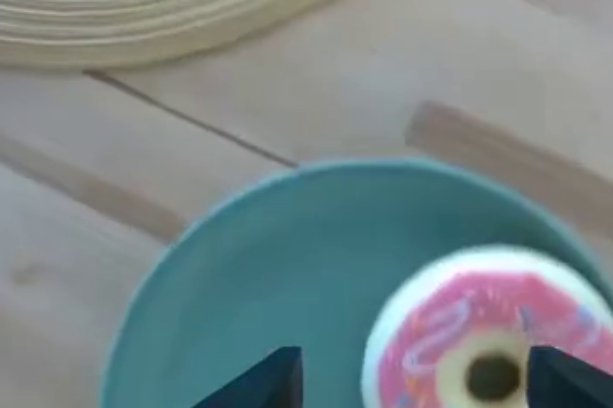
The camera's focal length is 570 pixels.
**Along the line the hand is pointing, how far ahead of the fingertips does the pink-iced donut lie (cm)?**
That'd be 6.8 cm.

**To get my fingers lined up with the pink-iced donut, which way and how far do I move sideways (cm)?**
Should be 2.9 cm right.

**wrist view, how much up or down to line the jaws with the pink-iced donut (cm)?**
I'd say 4.0 cm down.

